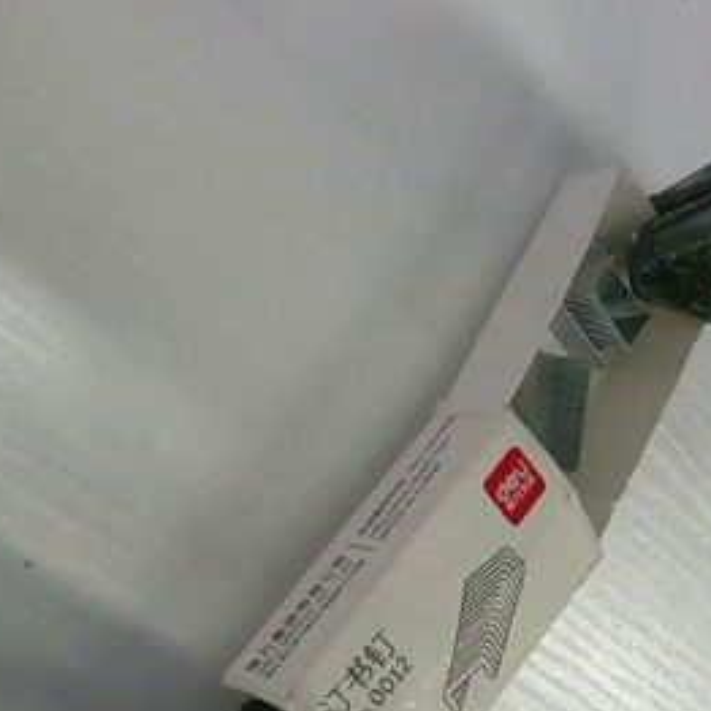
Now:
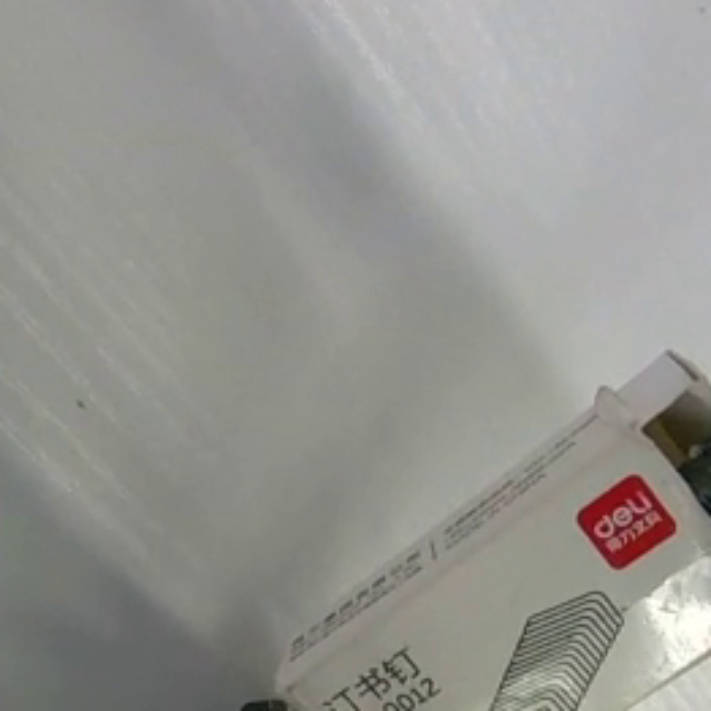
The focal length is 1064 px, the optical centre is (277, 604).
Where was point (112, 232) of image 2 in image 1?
[23, 387]
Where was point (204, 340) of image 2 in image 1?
[138, 462]
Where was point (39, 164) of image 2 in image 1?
out of view
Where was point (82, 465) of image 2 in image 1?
[46, 614]
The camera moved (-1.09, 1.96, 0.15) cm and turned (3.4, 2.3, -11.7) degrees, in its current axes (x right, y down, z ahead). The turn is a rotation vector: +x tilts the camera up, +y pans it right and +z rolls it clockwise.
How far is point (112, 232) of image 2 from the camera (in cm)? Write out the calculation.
In image 1: (23, 387)
Lens distortion: small
Without the rotation = (23, 387) rotated by (-3.4, -2.3, 11.7) degrees = (24, 399)
Parallax in y = 399 - 232 = 167 px
Pixels from centre = 399 - 604 = -205 px
Depth = (focal length · move down - pixels from centre · move ahead) / parallax = (1064 · 1.96 - (-205) · 0.15) / 167 = (2085.44 - (-30.75)) / 167 = 2116.19 / 167 = 12.7 cm
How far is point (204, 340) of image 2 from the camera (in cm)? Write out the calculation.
In image 1: (138, 462)
Lens distortion: small
Without the rotation = (138, 462) rotated by (-3.4, -2.3, 11.7) degrees = (121, 495)
Parallax in y = 495 - 340 = 155 px
Pixels from centre = 495 - 604 = -109 px
Depth = (focal length · move down - pixels from centre · move ahead) / parallax = (1064 · 1.96 - (-109) · 0.15) / 155 = (2085.44 - (-16.35)) / 155 = 2101.79 / 155 = 13.6 cm
